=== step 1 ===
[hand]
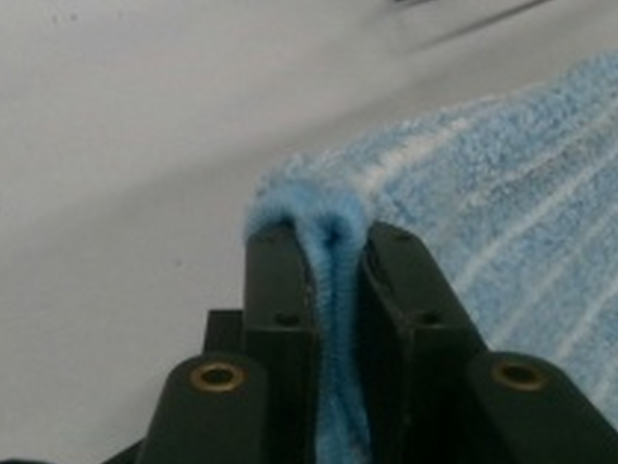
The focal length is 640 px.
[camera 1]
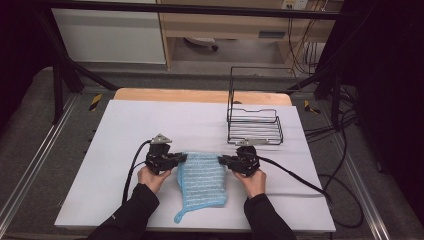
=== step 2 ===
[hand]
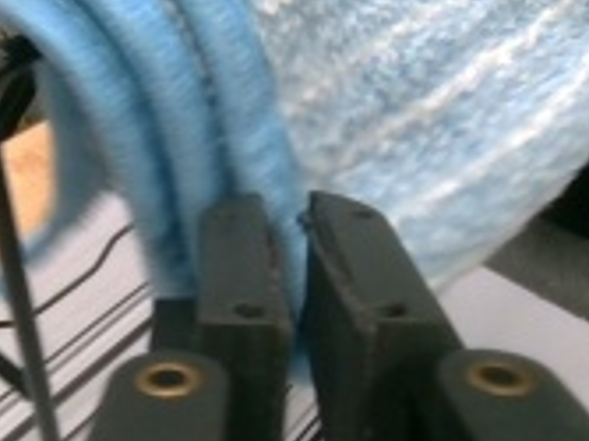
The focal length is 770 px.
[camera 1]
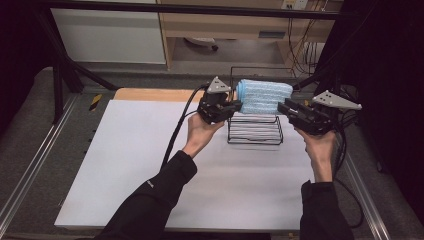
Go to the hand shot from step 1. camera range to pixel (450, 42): 262 millimetres
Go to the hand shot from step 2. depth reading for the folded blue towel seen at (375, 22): 141 millimetres
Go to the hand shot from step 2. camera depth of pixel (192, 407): 65 millimetres
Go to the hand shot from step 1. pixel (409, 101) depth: 235 millimetres
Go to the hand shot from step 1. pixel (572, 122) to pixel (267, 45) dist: 113 millimetres
